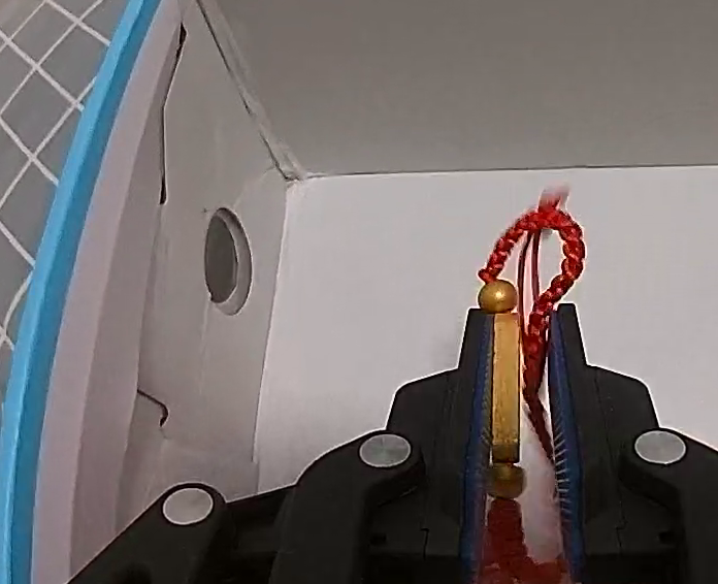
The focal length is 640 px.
Seen from the camera, the point at <325, 174> lies at a depth of 25.1 centimetres.
The distance from the camera to the point at <516, 32> is 17.2 centimetres.
Checking the point at <657, 548> against the point at <70, 220>, the farther from the camera turns out to be the point at <70, 220>.
